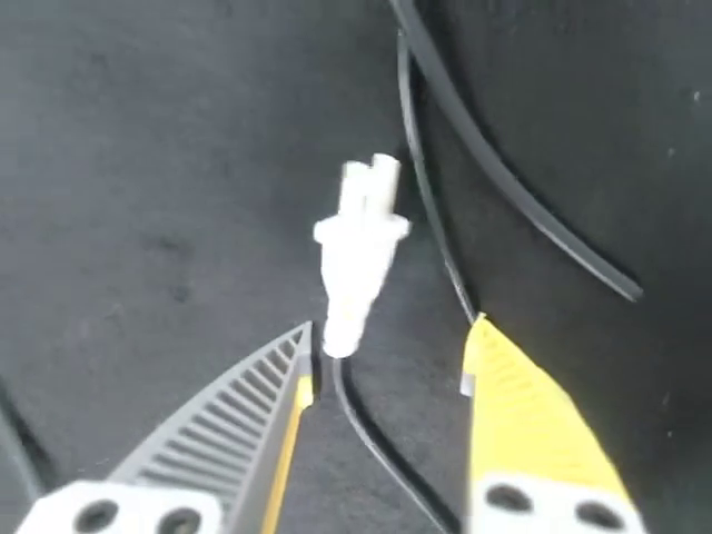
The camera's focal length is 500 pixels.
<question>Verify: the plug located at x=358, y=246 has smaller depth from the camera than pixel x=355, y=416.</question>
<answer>yes</answer>
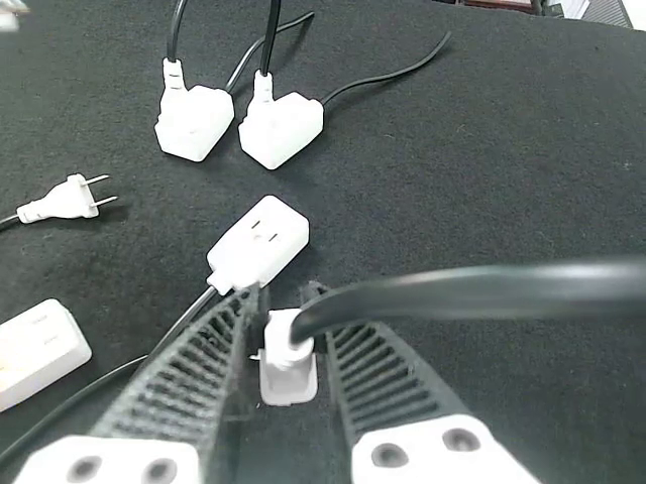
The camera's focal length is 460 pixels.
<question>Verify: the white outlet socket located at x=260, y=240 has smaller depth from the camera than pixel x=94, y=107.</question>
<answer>yes</answer>
